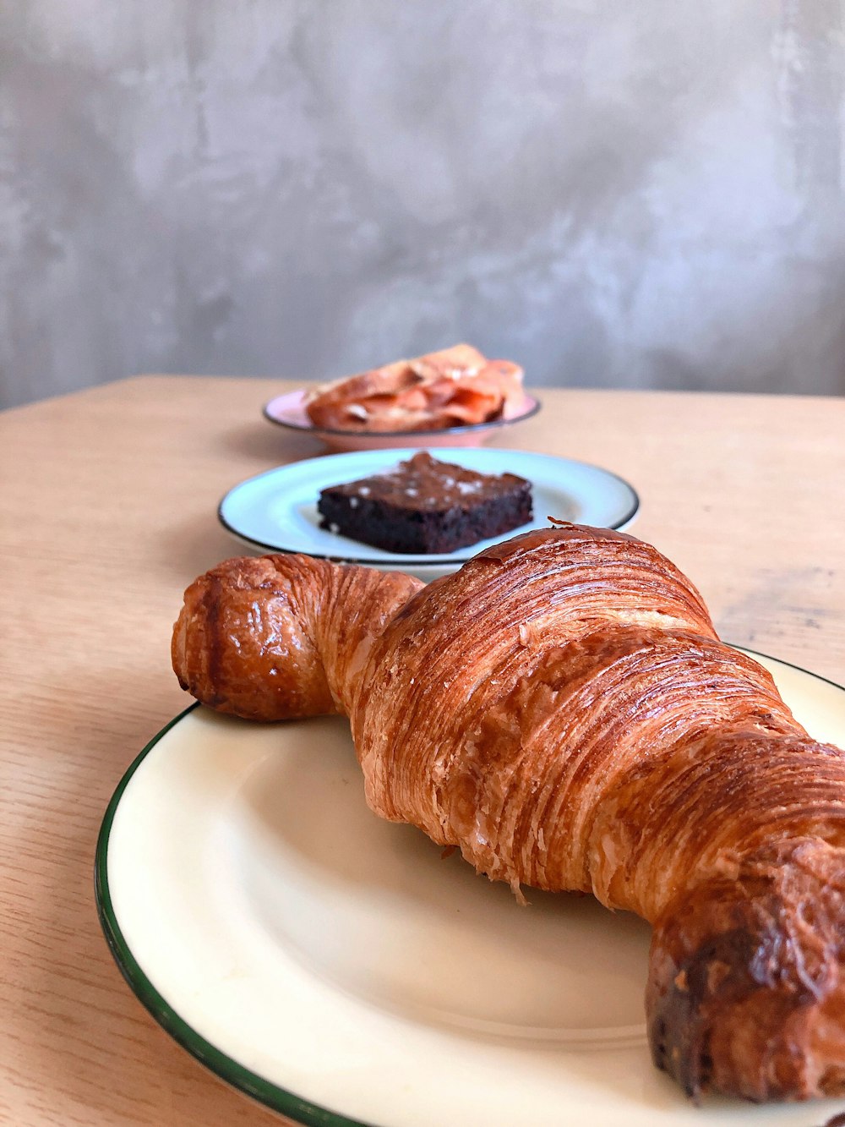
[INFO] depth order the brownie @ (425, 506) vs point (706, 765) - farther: the brownie @ (425, 506)
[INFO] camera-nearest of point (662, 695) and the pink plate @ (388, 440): point (662, 695)
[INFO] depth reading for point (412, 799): 442mm
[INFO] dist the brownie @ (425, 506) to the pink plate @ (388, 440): 176mm
